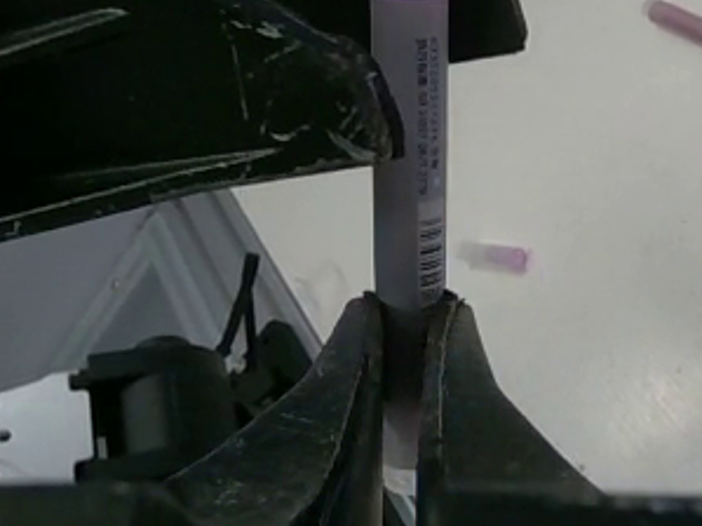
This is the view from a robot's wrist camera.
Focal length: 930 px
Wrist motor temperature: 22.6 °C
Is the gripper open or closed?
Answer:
The gripper is closed around something.
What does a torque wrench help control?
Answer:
How tightly a bolt is turned
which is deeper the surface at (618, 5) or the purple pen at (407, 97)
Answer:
Probably the surface at (618, 5).
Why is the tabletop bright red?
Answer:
It isn't red; it's whitish.
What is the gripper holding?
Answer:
It is holding a pale, pen-like stick with a barcode on it.
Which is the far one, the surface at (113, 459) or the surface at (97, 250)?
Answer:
It's the surface at (97, 250).
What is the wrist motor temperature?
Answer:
The wrist motor temperature is 22.6 °C.
